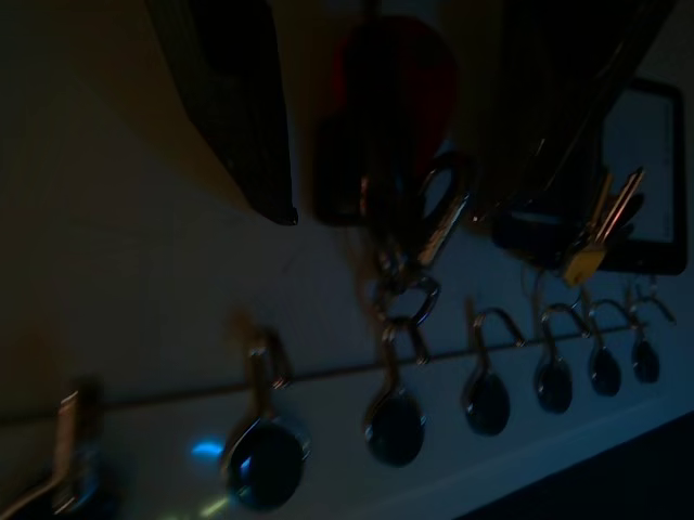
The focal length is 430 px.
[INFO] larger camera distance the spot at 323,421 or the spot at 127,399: spot at 323,421
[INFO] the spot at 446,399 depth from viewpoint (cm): 14
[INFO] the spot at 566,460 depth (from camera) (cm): 17
